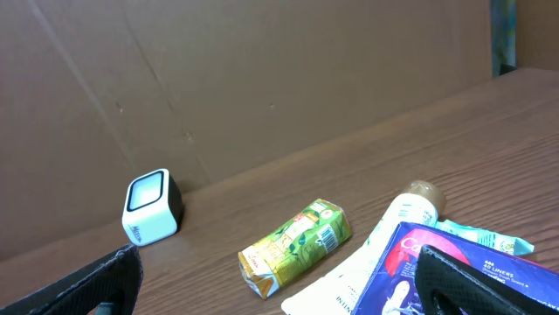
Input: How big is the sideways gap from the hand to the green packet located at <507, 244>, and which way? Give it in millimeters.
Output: 195 mm to the right
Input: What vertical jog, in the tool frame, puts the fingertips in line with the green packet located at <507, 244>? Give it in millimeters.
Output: 95 mm down
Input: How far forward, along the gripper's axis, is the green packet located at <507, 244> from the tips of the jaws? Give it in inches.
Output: 4.5 in
